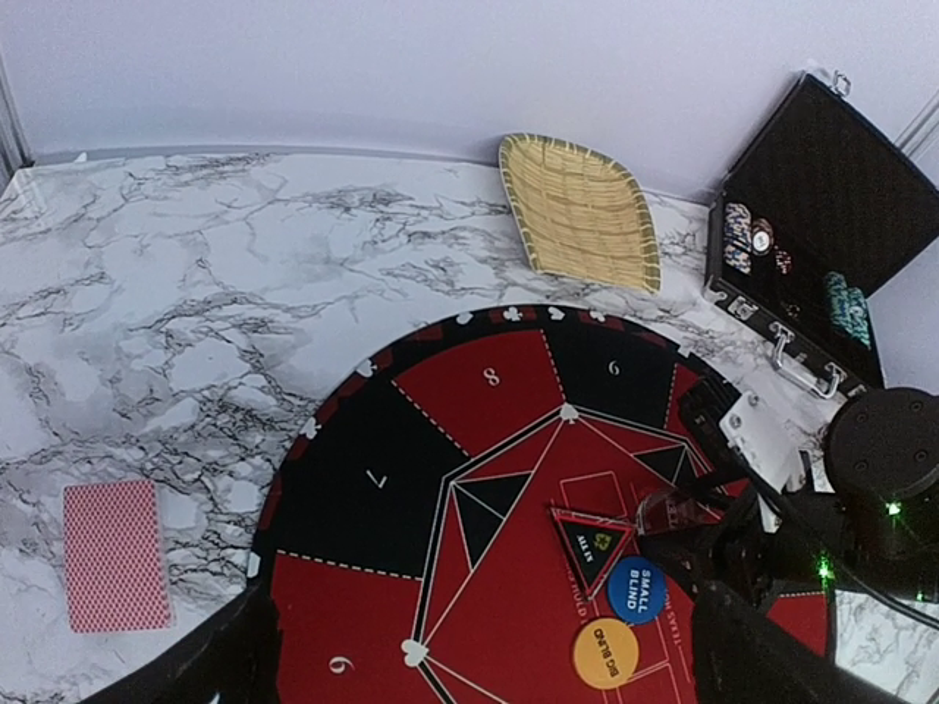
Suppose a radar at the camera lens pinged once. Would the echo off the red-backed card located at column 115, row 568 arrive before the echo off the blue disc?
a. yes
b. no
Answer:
a.
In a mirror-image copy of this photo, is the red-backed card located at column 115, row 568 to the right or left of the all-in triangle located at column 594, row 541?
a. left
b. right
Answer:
b.
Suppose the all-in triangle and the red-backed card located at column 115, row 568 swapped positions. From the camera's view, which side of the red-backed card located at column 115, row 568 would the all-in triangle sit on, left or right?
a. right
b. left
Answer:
b.
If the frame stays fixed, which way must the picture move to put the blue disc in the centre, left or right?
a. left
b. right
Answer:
a.
